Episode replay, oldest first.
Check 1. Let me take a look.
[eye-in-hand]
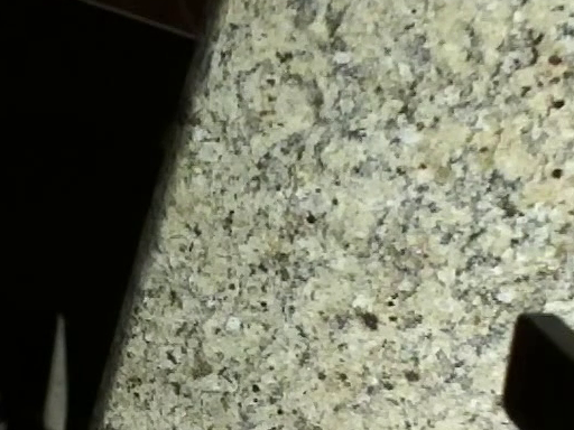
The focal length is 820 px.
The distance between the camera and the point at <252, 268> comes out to 455 millimeters.
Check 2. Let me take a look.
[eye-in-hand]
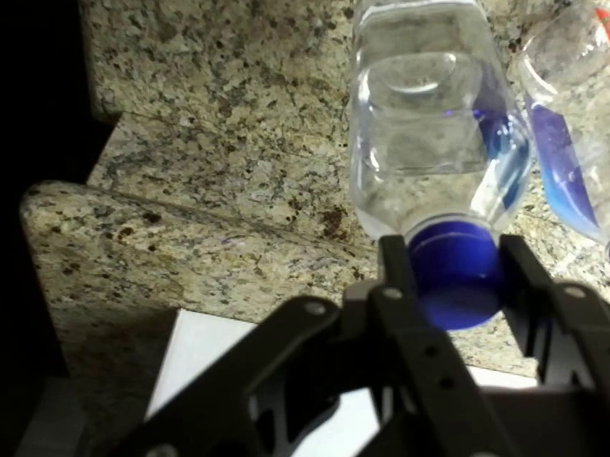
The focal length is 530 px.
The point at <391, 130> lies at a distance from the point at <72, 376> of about 475 millimeters.
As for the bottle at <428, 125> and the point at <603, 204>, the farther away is the point at <603, 204>.
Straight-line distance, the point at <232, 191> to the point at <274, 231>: 49 millimeters.
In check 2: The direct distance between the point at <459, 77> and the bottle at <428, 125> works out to 23 millimeters.
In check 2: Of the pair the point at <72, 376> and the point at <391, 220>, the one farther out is the point at <72, 376>.
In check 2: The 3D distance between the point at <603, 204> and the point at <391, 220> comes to 116 millimeters.
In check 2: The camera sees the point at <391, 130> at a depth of 192 millimeters.
